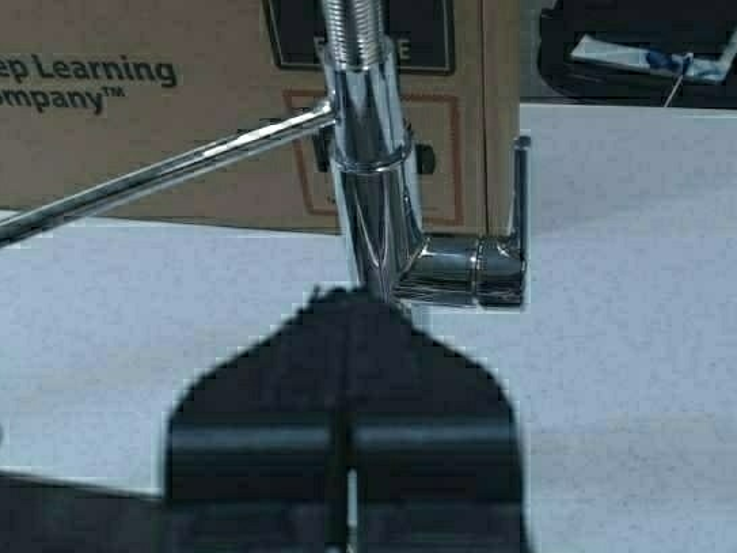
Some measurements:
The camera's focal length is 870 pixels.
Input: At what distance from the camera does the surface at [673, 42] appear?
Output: 1585 mm
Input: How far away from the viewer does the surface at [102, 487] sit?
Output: 627 mm
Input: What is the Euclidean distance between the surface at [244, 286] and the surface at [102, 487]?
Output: 213 mm
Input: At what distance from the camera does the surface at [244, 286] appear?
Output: 762 mm
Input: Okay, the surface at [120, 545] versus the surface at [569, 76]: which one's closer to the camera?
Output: the surface at [120, 545]
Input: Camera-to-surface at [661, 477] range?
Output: 580 mm
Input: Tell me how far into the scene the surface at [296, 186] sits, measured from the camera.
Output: 785 mm
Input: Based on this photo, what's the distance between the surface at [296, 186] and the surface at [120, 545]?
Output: 334 mm
